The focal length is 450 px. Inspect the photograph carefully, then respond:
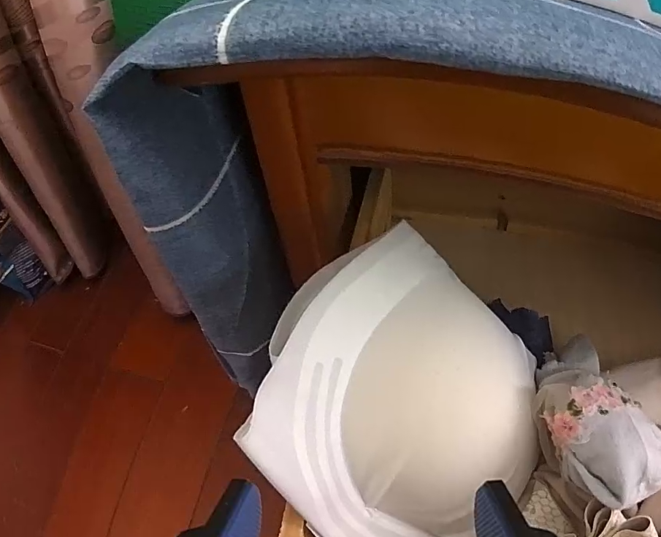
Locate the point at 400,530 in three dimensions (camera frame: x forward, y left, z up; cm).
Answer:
(18.7, -3.3, -12.5)

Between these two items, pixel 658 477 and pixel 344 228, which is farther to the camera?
pixel 344 228

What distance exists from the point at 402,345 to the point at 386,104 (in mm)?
106

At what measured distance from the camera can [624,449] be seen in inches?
5.75

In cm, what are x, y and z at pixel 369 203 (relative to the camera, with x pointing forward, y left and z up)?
(29.4, -2.5, 4.3)

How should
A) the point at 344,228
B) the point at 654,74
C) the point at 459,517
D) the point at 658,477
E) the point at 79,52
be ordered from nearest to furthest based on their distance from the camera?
the point at 654,74 < the point at 658,477 < the point at 459,517 < the point at 344,228 < the point at 79,52

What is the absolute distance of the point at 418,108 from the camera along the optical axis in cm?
18.4

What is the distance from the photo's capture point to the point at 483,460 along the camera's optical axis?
0.578 feet

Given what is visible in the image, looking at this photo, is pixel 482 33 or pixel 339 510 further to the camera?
pixel 339 510

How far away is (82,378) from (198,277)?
552mm

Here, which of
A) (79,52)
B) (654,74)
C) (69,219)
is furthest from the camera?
(69,219)

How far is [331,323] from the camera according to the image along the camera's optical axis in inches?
7.46

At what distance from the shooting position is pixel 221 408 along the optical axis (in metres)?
0.57

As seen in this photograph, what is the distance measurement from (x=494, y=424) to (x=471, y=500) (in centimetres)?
3.9

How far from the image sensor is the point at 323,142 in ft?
0.69

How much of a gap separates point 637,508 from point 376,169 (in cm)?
26.7

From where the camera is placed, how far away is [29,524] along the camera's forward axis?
48.4 centimetres

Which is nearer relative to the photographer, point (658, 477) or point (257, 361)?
point (658, 477)

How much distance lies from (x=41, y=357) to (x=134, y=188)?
69.8 centimetres

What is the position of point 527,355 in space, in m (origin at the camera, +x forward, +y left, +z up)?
(0.205, -0.098, -0.041)

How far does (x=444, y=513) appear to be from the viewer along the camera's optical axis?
0.18 meters

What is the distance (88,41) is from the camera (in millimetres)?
355

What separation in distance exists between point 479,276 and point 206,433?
0.41 meters
